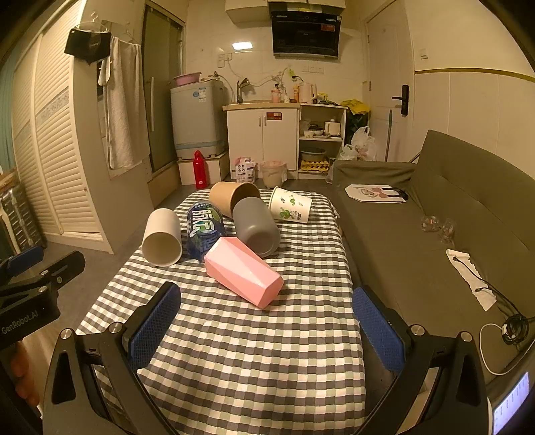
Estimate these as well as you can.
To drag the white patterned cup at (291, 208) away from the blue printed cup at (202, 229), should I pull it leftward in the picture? no
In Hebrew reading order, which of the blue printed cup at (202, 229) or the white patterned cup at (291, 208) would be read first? the white patterned cup
